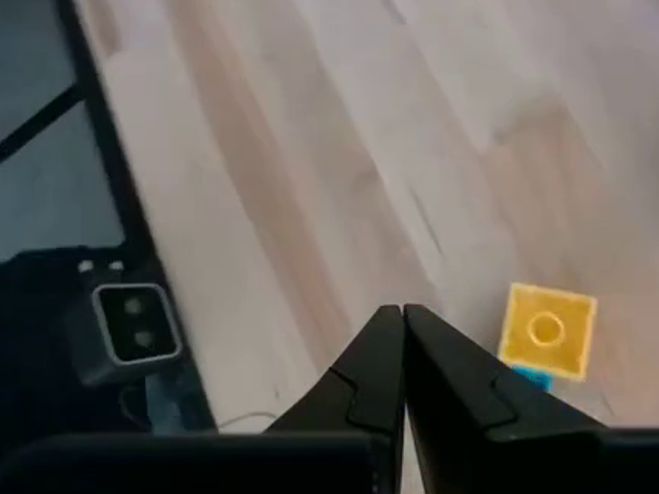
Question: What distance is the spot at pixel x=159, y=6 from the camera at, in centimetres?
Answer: It's roughly 32.9 cm from the lens.

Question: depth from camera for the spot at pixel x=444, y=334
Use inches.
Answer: Maybe 3.6 in.

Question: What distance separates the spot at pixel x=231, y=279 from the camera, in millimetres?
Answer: It's about 282 mm away.

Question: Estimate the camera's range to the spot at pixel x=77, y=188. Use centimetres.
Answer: Looks like 34.5 cm.

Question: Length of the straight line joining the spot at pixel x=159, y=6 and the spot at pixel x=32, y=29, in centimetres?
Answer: Close to 12.5 cm.

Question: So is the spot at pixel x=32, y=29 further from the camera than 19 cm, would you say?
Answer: yes

